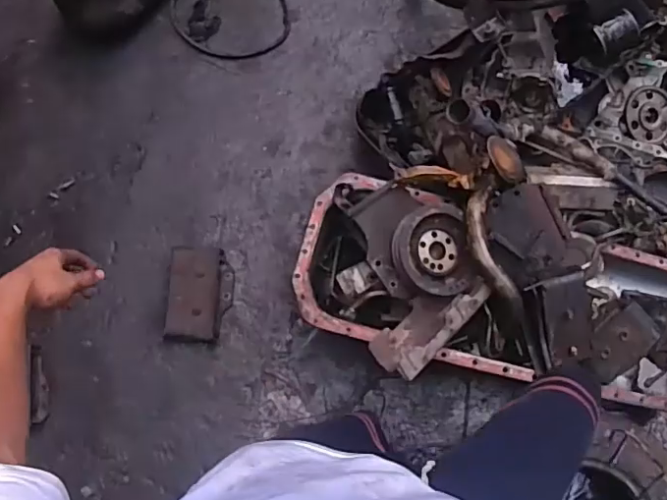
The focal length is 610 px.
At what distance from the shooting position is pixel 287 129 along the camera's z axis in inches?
69.99

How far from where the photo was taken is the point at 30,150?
187.7 centimetres

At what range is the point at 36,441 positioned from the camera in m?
1.543

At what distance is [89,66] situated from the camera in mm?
1903

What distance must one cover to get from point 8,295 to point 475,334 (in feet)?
3.574

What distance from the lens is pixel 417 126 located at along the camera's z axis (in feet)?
5.067

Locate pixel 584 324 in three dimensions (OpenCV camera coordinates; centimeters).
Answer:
(56.4, 17.0, 126.7)

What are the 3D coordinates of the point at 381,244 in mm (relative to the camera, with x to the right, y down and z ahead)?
(103, -11, 1298)

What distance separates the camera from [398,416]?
154.6 centimetres

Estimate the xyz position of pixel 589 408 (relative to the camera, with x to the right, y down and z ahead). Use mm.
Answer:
(343, 212, 734)

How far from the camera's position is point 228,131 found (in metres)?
1.793

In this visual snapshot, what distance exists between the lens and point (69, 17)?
1797 millimetres

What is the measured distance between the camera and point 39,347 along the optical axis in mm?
1632
